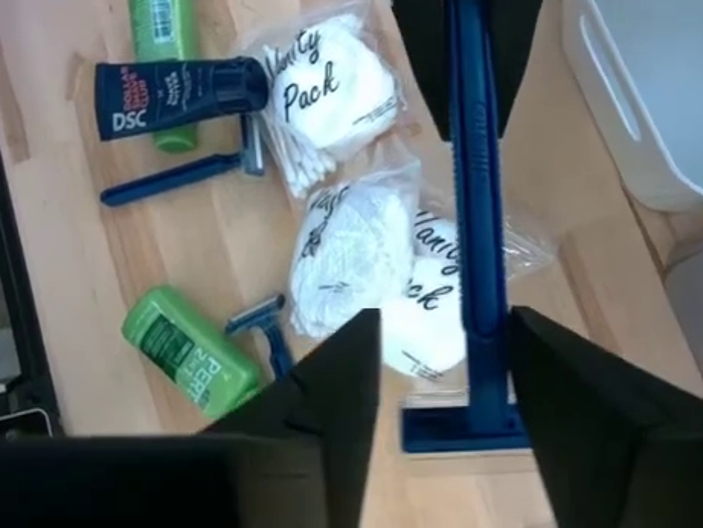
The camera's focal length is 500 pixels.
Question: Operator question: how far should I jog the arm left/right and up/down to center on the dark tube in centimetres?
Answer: 14.2 cm left, 4.1 cm up

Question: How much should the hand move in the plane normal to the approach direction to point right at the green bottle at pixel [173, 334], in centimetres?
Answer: 13.8 cm left, 8.2 cm down

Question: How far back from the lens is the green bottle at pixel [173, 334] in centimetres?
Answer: 27.1 cm

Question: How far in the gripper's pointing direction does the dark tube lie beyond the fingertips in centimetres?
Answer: 19.1 cm

